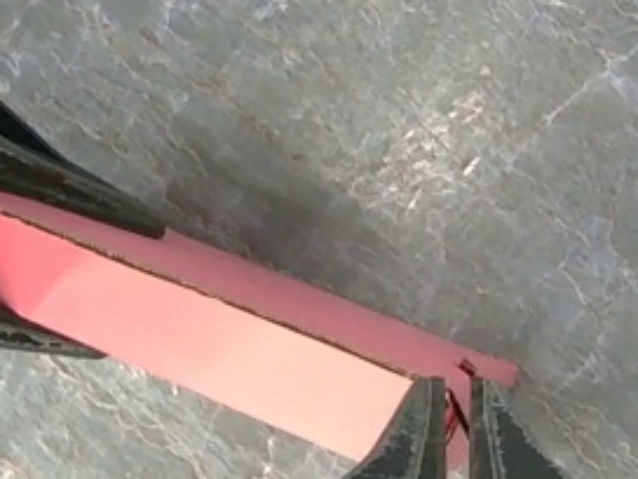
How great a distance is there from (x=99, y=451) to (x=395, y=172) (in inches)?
4.83

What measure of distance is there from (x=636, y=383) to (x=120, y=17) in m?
0.19

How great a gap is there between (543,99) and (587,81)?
13 millimetres

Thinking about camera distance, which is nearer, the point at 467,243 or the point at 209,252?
the point at 209,252

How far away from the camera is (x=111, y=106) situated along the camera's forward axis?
295 millimetres

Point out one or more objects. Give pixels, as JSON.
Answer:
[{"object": "box", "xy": [458, 386]}]

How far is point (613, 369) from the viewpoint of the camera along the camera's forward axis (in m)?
0.24

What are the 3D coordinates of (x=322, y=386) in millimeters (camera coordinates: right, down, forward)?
(1, 28, 178)

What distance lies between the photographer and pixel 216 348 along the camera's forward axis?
0.18 meters

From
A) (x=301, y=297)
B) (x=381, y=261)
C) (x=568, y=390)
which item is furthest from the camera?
(x=381, y=261)

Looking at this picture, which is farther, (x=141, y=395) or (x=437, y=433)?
(x=141, y=395)

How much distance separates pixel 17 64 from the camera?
0.31 m

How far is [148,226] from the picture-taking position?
21.5 centimetres

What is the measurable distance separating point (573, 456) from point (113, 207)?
0.13 m

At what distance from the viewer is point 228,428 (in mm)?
273

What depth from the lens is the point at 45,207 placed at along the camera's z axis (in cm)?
20.4

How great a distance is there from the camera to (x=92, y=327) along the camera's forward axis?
19.6 centimetres

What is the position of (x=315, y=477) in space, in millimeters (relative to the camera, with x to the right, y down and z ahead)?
(-1, 68, 263)
